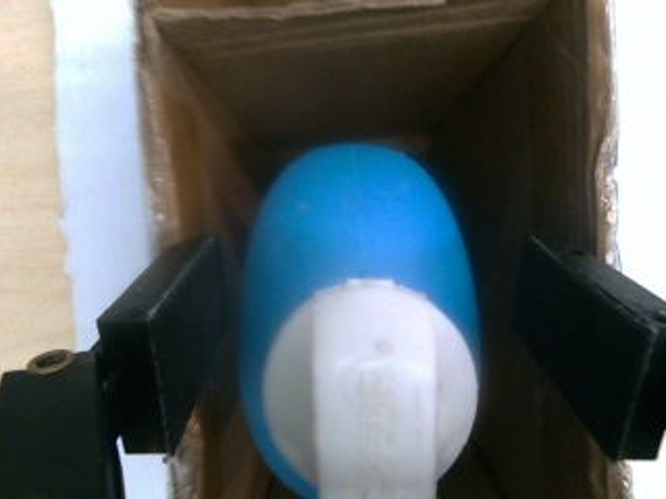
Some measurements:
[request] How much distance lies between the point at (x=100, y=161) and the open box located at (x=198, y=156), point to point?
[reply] 18.3 cm
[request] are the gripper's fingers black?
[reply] yes, they're black
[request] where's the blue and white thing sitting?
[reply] it's inside the open cardboard box.
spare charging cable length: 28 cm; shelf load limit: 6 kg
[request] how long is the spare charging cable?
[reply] the spare charging cable is 28 cm long.
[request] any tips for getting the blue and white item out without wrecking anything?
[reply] grip it gently by its sides and lift it straight up so it doesn't snag on the cardboard walls.
